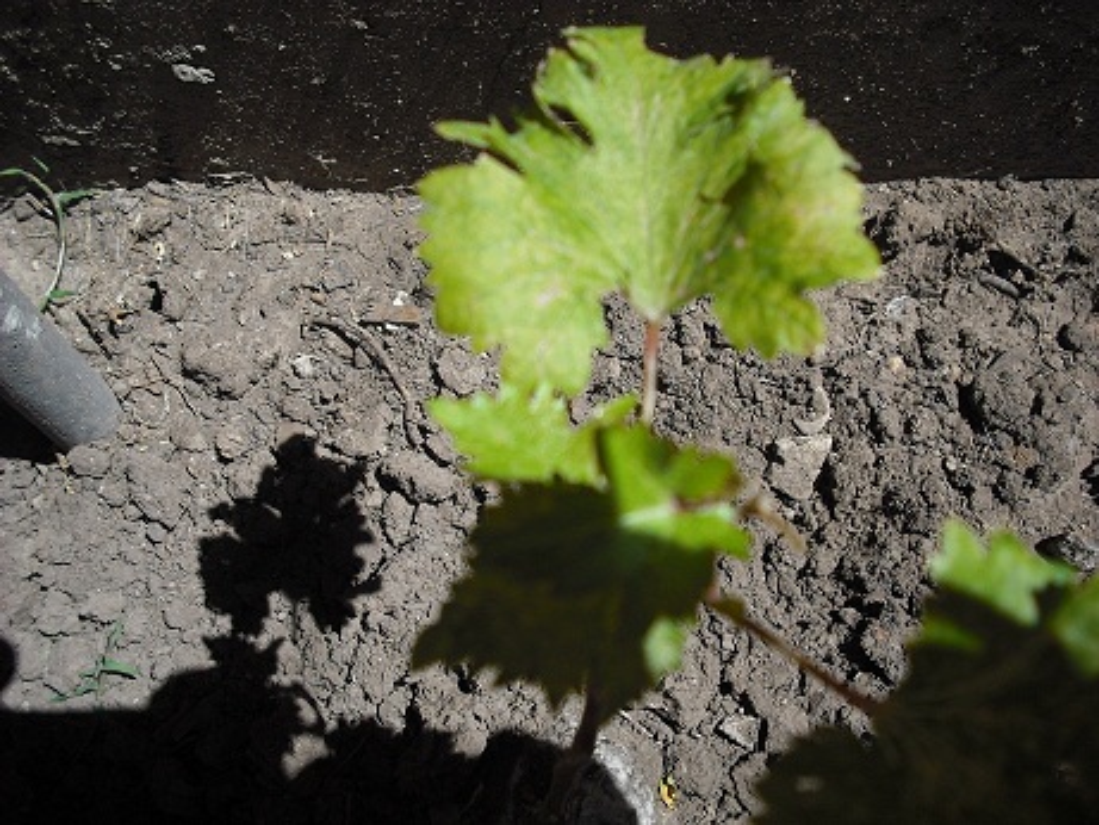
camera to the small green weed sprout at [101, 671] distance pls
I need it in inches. 19.7 inches
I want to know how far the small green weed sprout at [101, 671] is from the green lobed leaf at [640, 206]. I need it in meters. 0.282 meters
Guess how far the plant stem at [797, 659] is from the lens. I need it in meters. 0.321 meters
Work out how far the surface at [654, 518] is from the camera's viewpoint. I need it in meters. 0.314 meters
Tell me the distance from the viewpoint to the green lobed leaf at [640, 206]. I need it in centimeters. 35.5 centimeters
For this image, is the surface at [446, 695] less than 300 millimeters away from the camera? no
